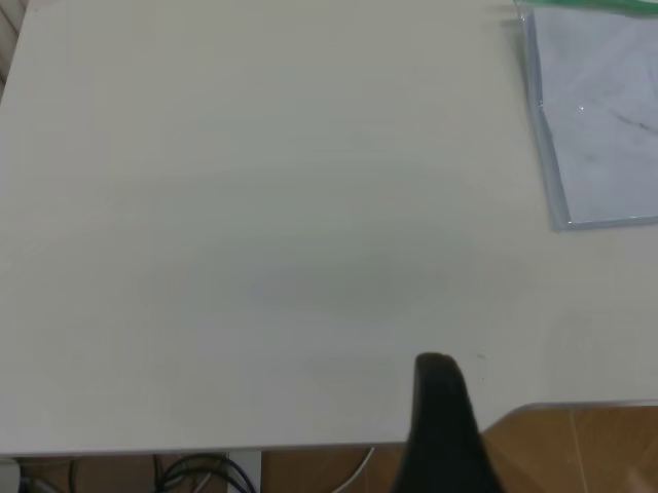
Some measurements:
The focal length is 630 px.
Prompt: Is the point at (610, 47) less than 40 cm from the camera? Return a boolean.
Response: false

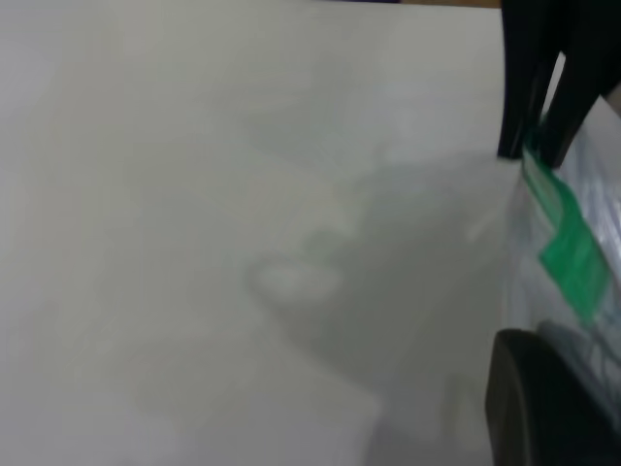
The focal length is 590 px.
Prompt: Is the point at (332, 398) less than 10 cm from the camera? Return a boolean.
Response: false

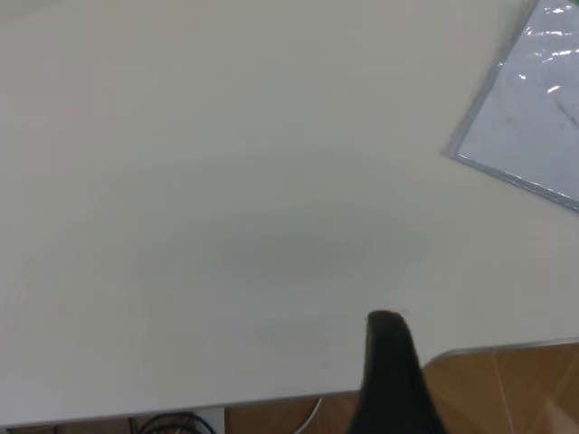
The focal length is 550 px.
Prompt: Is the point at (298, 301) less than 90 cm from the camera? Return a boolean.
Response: true

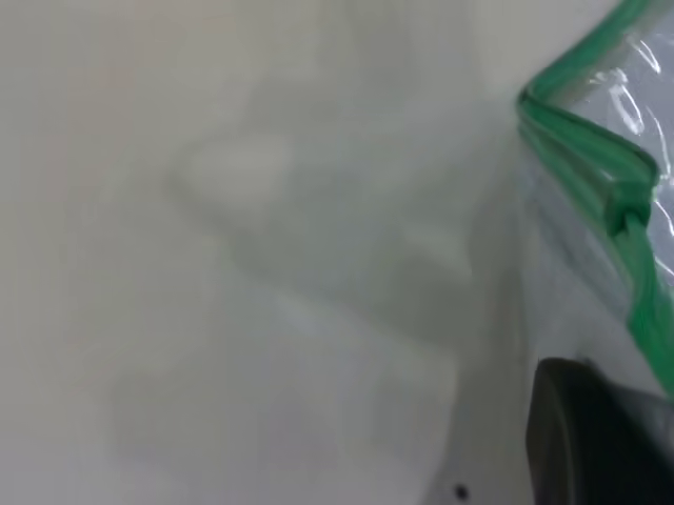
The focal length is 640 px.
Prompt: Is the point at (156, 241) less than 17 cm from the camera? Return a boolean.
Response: false

